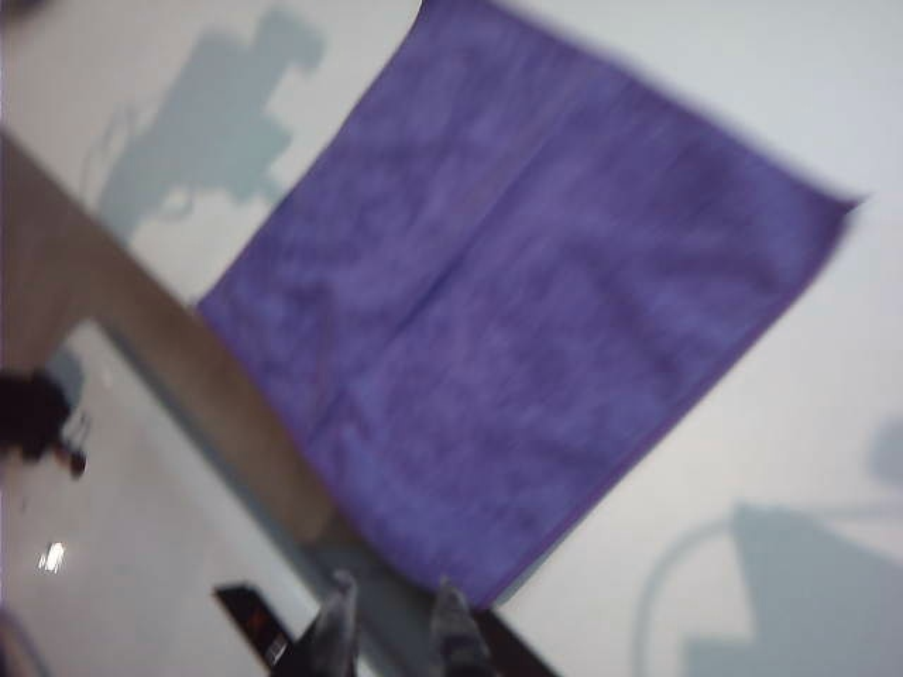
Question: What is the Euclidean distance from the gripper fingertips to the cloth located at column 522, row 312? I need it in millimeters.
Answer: 268 millimeters

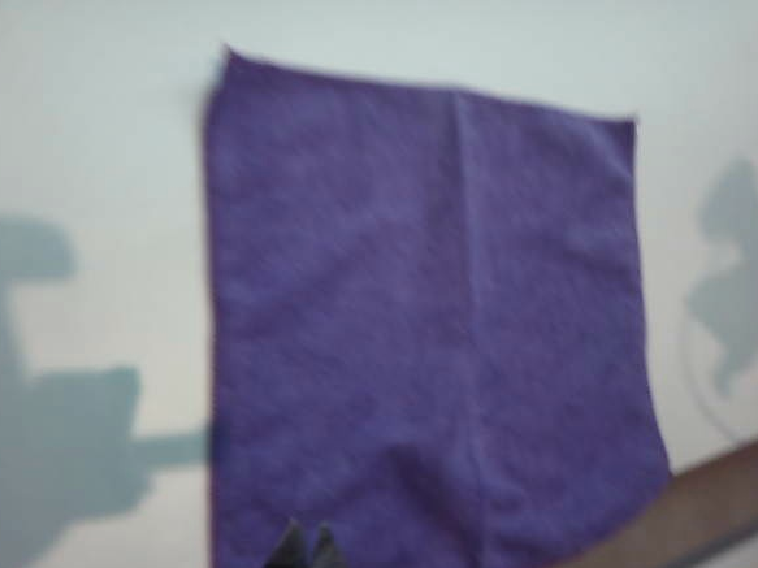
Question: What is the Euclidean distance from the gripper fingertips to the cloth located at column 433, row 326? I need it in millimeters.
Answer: 253 millimeters

